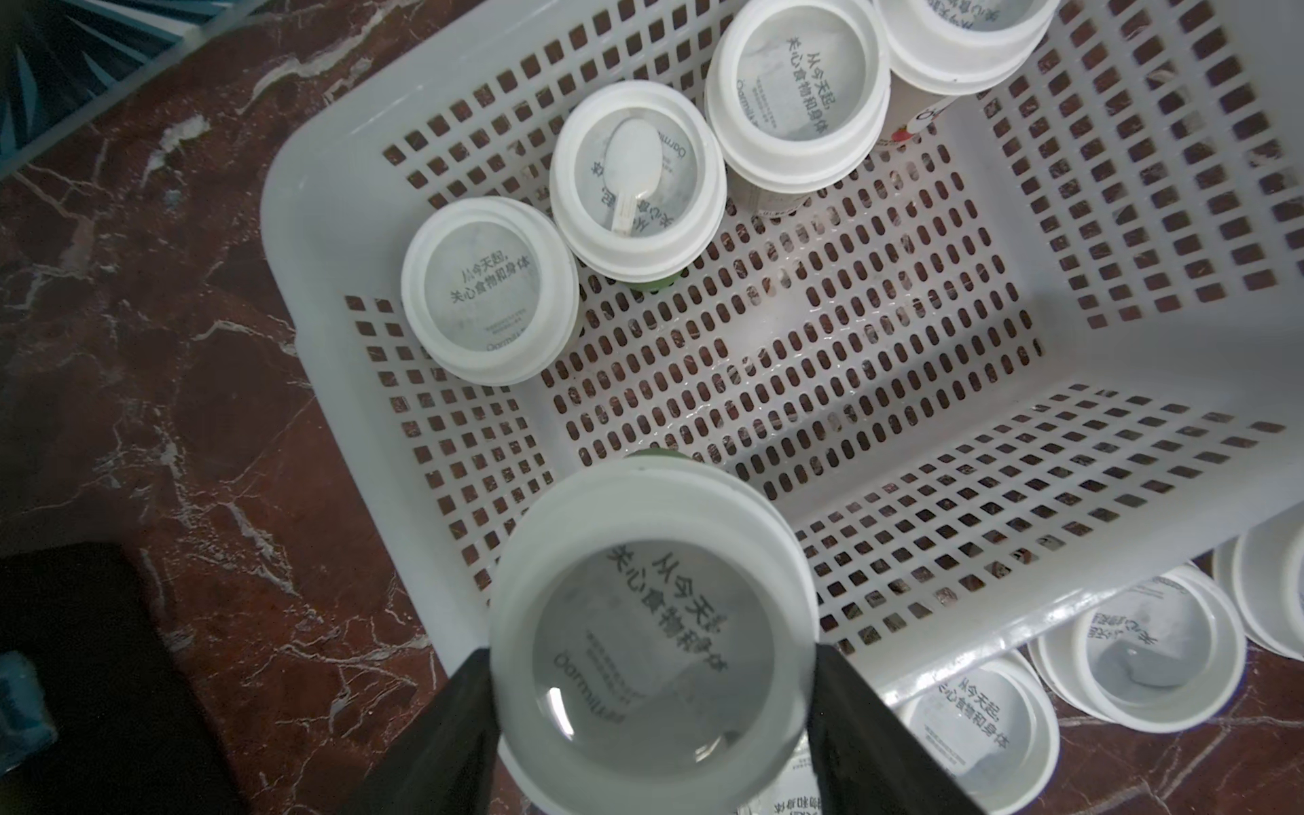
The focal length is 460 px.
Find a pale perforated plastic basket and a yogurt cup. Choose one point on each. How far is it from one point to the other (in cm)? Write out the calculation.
Pale perforated plastic basket: at (989, 360), depth ≈ 24.8 cm
Yogurt cup: at (799, 77), depth ≈ 18.3 cm
Difference in the image plane ≈ 16.0 cm
Depth difference = 24.8 - 18.3 = 6.5 cm
Distance = sqrt(difference in the image plane^2 + depth difference^2) = sqrt(16.0^2 + 6.5^2) = 17.3 cm
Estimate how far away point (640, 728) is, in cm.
9.0
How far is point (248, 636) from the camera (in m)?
0.28
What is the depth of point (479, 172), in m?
0.21
